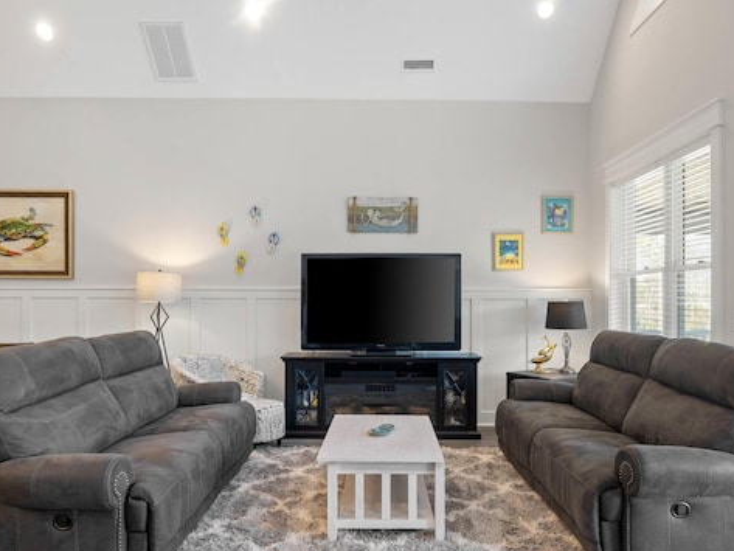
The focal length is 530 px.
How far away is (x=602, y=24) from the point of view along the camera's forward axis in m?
4.57

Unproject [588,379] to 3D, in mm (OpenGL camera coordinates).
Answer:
(1507, -707, -3551)

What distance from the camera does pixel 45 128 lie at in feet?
16.8

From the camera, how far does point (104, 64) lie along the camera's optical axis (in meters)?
4.85

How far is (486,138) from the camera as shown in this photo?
201 inches

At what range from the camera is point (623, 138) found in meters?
4.37

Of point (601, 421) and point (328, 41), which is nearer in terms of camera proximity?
point (601, 421)

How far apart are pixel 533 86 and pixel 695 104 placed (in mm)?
1831

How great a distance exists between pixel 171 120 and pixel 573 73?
3750 mm

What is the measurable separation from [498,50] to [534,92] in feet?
1.90

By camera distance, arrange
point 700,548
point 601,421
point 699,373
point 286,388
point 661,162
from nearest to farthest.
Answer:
point 700,548, point 699,373, point 601,421, point 661,162, point 286,388

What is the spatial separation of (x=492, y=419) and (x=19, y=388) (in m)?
3.86

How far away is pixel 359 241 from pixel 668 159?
8.59ft

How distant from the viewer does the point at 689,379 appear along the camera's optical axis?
8.40 ft

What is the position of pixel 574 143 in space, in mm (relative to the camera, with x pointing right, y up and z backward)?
(1997, 1261, -5095)

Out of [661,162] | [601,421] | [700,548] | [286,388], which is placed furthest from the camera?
[286,388]

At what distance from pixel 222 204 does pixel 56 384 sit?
2.77m

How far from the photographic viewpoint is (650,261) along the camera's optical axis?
4.04 meters

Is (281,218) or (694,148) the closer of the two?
(694,148)

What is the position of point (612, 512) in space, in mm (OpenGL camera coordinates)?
(1002, -970, -2116)

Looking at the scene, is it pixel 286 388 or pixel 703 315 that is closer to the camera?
pixel 703 315

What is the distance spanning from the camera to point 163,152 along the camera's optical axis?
5.10 m

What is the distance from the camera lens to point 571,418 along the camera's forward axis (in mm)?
3239
